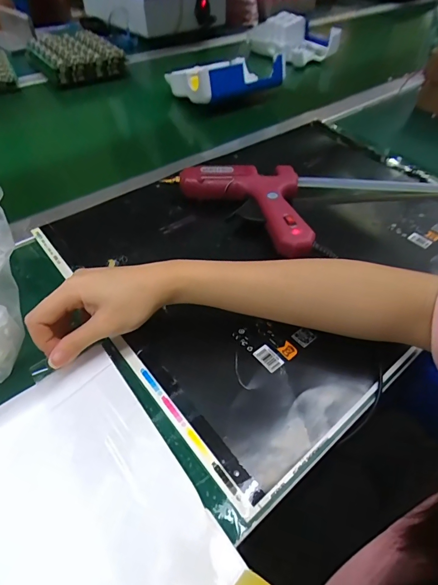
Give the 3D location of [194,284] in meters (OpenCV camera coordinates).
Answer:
(-0.019, -0.007, 0.275)

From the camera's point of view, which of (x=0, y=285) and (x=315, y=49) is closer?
(x=0, y=285)

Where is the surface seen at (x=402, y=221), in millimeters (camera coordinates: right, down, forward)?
(231, -89, 443)

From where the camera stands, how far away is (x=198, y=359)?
302 mm

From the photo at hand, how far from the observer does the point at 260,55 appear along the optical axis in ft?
2.794

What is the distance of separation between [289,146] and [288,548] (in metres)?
0.547

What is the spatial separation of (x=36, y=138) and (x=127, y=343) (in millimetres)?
1230

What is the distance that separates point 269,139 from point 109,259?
355 millimetres

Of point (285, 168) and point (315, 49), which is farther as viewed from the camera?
point (315, 49)

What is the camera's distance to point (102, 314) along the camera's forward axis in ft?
0.863

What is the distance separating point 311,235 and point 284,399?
179mm

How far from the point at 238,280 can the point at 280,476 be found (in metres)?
0.143

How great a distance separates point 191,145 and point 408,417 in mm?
586

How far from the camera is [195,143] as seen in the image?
2.217 ft

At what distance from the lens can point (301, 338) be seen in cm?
32.1

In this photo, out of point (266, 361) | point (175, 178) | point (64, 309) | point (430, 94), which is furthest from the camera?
point (430, 94)

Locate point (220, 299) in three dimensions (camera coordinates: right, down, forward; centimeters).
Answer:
(0.1, 0.6, 28.7)

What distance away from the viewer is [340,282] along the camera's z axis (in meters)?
0.273

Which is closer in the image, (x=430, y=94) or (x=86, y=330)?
(x=86, y=330)

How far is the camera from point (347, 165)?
0.549 meters

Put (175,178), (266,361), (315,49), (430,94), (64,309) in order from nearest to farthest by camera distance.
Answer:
(64,309) < (266,361) < (175,178) < (430,94) < (315,49)

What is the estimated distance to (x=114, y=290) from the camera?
263mm

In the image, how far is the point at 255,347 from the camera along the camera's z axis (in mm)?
311
